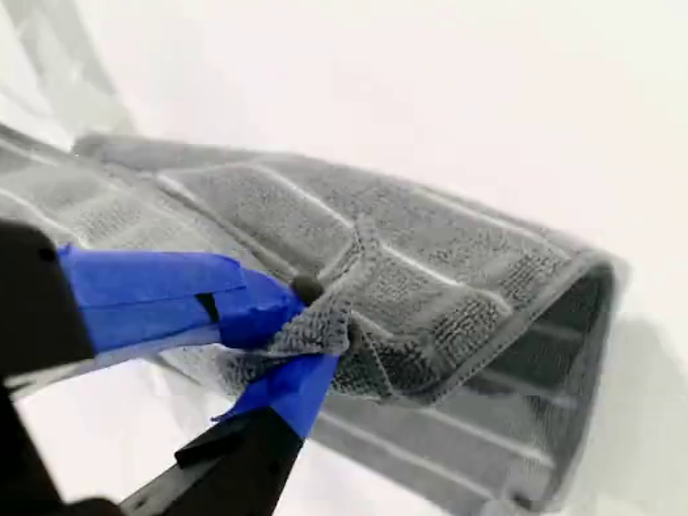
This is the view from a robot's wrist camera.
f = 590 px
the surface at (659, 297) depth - 18.8 centimetres
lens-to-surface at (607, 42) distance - 18.5 centimetres
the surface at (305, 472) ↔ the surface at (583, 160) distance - 20.2 centimetres
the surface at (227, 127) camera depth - 28.8 centimetres
